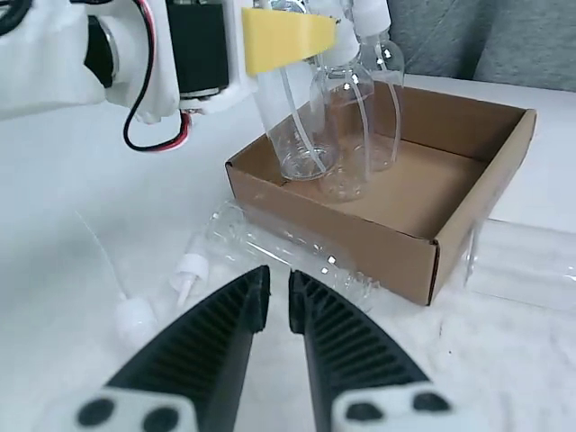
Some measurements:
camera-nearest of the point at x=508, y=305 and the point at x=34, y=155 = the point at x=508, y=305
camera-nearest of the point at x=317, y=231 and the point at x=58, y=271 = the point at x=317, y=231
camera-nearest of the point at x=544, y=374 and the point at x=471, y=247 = the point at x=544, y=374
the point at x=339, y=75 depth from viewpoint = 0.248 m
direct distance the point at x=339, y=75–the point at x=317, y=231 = 0.097 m
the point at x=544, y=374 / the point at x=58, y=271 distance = 0.317 m
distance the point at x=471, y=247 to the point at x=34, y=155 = 0.426 m
